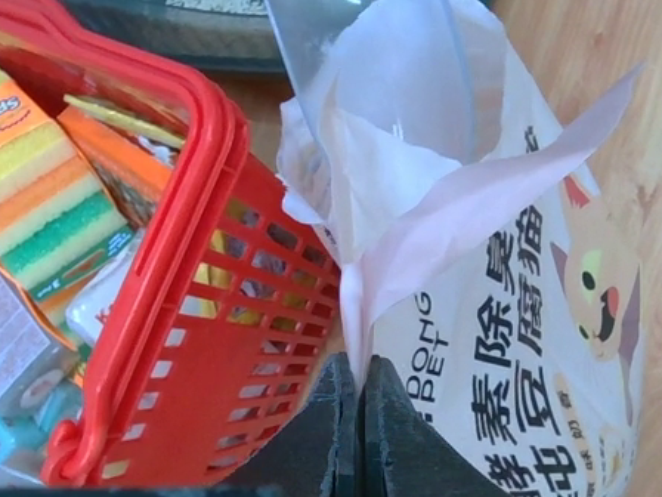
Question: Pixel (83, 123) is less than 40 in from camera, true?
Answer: yes

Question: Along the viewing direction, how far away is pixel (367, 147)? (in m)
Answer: The depth is 0.18 m.

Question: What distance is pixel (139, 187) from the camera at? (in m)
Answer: I'd estimate 0.35 m.

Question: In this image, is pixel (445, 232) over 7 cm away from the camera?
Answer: yes

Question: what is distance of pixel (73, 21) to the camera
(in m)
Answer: The camera is 0.27 m from pixel (73, 21).

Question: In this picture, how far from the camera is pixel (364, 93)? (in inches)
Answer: I'd say 8 in.

